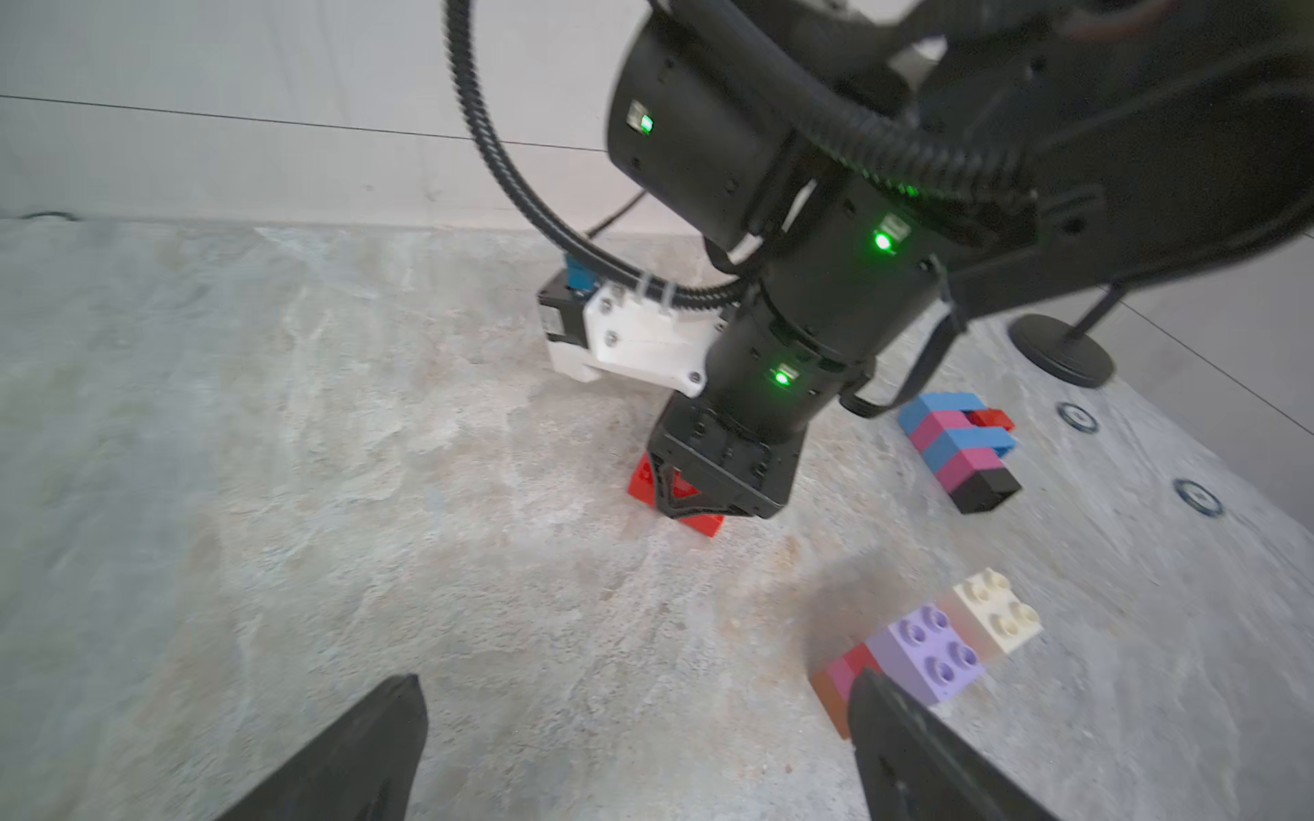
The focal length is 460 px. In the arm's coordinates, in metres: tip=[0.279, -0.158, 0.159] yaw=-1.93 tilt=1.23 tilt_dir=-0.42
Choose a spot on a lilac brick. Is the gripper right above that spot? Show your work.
Lilac brick: pixel (924, 654)
Going straight down, the gripper lands at: (574, 796)
Gap right in the image ≈ 0.139 m
Gap up in the image ≈ 0.042 m
Image right, in the arm's axes = (cos(yaw), sin(yaw)) = (cos(-1.93), sin(-1.93)) = (-0.352, -0.936)
Image up, in the arm's axes = (-sin(yaw), cos(yaw)) = (0.936, -0.352)
Move = gap right × image right + gap up × image up = 0.139 × (-0.352, -0.936) + 0.042 × (0.936, -0.352) = (-0.010, -0.145) m
New position = tip + move = (0.279, -0.158) + (-0.010, -0.145) = (0.269, -0.303) m
Length of the move = √((-0.010)² + (-0.145)²) = 0.145 m
Lined up (within 0.02 m)? 0.145 ≥ 0.02, so no
